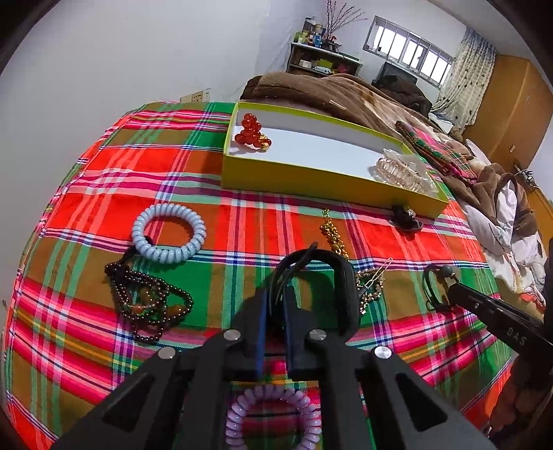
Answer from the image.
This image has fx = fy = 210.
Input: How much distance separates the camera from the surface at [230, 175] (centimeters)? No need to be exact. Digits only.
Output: 16
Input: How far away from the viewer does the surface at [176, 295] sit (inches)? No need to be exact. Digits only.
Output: 5
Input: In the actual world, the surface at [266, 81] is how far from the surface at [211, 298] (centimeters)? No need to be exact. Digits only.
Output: 49
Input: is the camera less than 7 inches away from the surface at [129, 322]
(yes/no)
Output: yes
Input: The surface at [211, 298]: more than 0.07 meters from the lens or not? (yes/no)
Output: yes
